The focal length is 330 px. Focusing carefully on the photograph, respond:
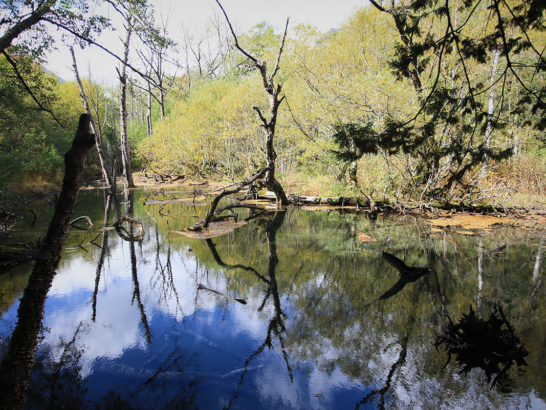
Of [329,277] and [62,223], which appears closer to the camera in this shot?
[62,223]

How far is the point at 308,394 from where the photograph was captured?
2.96 metres

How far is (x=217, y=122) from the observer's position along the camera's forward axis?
74.2 ft

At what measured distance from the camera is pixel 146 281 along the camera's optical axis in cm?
566

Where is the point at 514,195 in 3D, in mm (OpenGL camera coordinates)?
(7763, 321, -10822)

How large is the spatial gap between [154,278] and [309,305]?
2842 millimetres

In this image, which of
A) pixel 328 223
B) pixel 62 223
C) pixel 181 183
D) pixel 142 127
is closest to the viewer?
pixel 62 223

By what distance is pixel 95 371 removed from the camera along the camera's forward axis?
325 cm

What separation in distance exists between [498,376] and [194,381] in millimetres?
2788

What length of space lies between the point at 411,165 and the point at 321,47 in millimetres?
7555

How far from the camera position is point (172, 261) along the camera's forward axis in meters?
6.70

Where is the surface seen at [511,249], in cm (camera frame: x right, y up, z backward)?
(479, -90, -675)

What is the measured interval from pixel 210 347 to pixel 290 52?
14206 millimetres

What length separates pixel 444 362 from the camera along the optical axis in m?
3.29

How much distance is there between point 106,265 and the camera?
645 centimetres

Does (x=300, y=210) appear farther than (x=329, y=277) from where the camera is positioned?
Yes

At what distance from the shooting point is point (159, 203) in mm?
14590

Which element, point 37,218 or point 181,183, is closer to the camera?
point 37,218

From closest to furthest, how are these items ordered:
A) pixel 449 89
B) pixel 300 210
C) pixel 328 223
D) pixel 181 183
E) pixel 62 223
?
pixel 62 223
pixel 449 89
pixel 328 223
pixel 300 210
pixel 181 183

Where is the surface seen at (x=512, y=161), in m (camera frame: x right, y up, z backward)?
(8.54, 1.56, -11.98)

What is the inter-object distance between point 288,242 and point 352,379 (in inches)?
195

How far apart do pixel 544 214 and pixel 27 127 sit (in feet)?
72.5

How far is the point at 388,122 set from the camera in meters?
4.91
